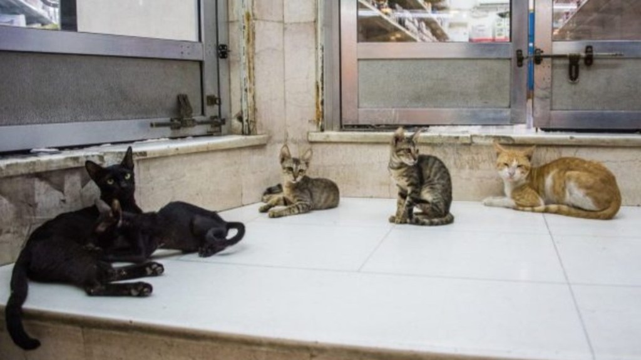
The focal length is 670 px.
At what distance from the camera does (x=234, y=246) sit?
3.22 metres

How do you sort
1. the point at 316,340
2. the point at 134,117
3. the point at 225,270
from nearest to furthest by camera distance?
the point at 316,340
the point at 225,270
the point at 134,117

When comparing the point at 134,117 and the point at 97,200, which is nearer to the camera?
the point at 97,200

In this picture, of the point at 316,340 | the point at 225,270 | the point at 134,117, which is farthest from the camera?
the point at 134,117

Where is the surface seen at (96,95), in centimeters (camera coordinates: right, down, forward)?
(-122, -46, 365)

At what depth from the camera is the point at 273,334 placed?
6.68ft

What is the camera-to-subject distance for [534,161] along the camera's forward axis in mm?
4340

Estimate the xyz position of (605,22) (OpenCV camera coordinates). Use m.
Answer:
(1.87, -1.04, 4.41)

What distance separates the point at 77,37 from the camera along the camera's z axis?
3479 mm

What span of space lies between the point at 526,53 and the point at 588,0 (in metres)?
0.51

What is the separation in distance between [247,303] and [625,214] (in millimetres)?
2615

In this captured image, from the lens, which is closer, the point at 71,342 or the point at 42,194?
the point at 71,342

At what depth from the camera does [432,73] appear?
466 cm

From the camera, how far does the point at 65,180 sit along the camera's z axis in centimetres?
313

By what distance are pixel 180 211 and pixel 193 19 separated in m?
1.74

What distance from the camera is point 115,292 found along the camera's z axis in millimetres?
2434

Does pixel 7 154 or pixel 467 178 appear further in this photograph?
pixel 467 178

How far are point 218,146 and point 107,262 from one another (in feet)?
4.74

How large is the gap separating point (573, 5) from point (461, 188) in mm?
1426

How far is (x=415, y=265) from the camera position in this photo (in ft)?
9.30

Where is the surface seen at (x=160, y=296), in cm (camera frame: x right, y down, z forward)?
(-58, 42, 244)

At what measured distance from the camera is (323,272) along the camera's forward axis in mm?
2736

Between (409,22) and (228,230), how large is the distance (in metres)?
2.26
